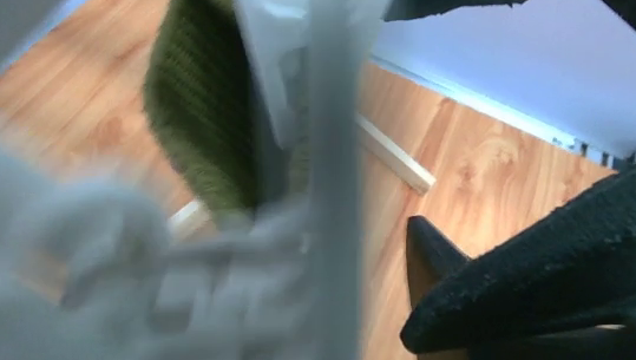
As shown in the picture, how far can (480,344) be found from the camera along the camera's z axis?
66 mm

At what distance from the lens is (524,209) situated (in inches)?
22.01

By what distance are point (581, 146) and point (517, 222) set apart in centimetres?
19.4

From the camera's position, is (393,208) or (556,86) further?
(556,86)

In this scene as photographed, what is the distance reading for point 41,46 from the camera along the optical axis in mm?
576

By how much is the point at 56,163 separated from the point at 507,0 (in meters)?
0.496

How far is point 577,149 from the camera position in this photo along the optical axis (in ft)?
2.137

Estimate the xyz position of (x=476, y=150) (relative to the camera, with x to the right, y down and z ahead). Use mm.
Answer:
(188, -35, 594)

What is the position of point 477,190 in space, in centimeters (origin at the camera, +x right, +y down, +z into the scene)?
(17.9, 1.2, 56.4)

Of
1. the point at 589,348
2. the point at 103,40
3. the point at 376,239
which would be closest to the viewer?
the point at 589,348

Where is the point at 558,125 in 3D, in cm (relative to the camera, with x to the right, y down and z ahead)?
(33.3, -7.5, 68.1)

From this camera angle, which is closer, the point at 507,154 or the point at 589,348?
the point at 589,348

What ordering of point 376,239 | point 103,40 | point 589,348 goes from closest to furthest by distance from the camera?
point 589,348 < point 376,239 < point 103,40

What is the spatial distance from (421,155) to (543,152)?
16.0 centimetres

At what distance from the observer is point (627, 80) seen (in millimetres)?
599

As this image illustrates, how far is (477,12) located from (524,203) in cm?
24.0

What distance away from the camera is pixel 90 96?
0.552m

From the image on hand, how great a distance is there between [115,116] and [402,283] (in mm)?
343

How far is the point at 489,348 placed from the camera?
0.211 feet

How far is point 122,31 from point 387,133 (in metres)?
0.335

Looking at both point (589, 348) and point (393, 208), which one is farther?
point (393, 208)

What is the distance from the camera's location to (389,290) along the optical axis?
488 millimetres

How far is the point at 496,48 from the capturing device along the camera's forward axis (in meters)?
0.636
